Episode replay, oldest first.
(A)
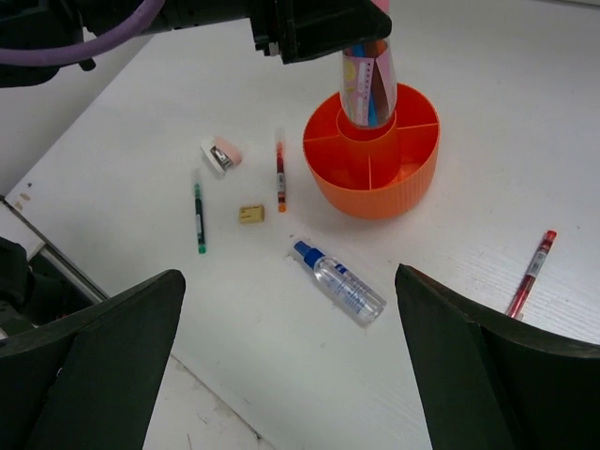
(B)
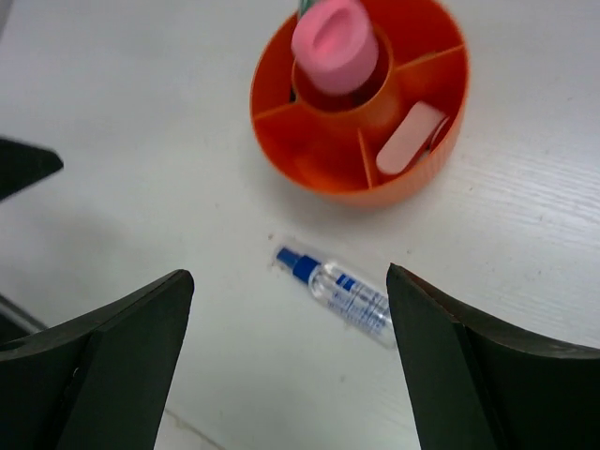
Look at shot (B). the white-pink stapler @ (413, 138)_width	0.023 m.
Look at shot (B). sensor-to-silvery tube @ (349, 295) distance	0.301 m.
